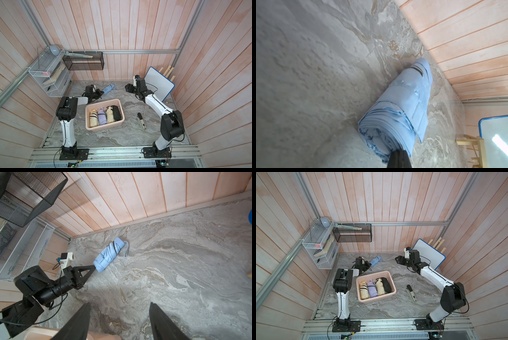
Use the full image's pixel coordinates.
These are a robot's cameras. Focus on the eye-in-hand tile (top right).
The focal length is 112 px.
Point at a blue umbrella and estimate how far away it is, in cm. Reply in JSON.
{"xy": [402, 101], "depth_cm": 10.9}
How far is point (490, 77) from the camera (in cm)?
43.9
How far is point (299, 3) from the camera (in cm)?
8.4
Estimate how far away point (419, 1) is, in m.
0.210
